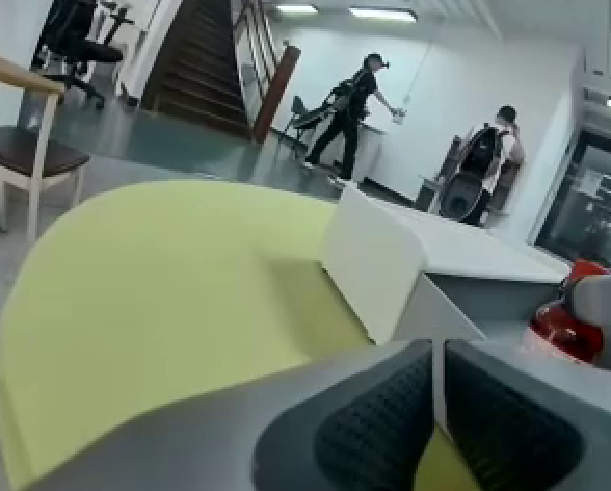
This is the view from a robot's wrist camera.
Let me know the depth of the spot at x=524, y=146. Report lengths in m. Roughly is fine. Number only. 2.62
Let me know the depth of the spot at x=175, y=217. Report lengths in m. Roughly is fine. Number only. 0.32
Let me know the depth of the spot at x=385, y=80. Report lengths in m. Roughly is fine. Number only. 3.82
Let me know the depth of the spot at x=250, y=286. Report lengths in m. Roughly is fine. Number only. 0.26
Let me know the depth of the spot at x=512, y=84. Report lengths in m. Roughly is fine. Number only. 2.63
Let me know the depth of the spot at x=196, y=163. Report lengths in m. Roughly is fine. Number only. 2.10
